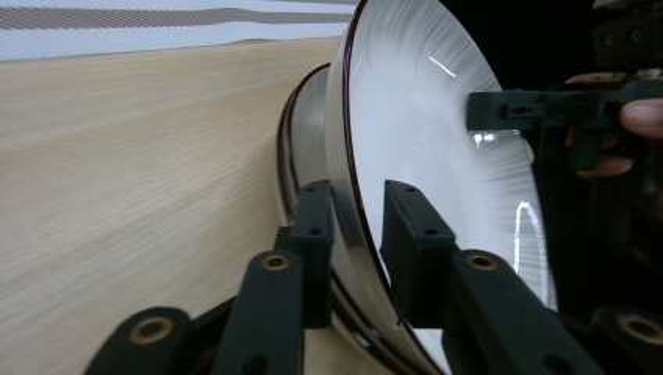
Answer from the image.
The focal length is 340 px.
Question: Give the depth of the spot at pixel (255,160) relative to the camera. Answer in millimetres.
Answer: Depth: 168 mm.

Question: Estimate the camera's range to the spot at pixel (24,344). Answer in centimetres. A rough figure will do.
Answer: 9 cm, roughly.

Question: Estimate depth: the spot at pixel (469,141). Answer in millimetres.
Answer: Roughly 206 mm from the viewpoint.

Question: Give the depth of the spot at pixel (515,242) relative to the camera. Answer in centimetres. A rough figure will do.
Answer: Looks like 20 cm.

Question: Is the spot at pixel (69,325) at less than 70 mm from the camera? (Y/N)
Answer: N

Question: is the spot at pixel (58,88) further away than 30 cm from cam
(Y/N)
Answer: N

